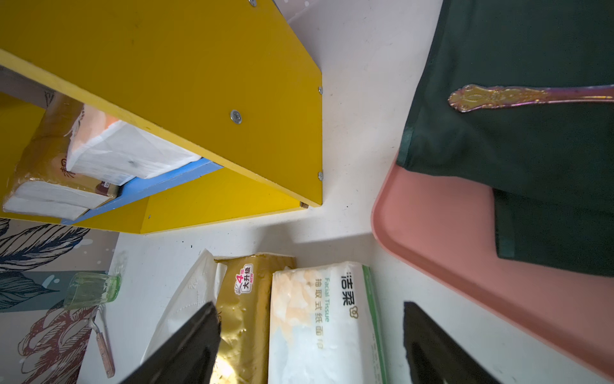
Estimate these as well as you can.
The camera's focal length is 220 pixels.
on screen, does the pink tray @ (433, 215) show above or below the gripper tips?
The pink tray @ (433, 215) appears above the gripper tips in the image.
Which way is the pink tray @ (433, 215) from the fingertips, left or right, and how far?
About 11.2 centimetres to the right.
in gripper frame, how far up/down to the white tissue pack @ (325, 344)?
It's 8.1 centimetres down.
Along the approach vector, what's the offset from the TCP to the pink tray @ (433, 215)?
About 10.2 centimetres.
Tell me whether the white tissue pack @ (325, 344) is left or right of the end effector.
I'd say right.
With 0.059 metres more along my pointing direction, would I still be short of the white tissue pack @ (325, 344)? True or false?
False.
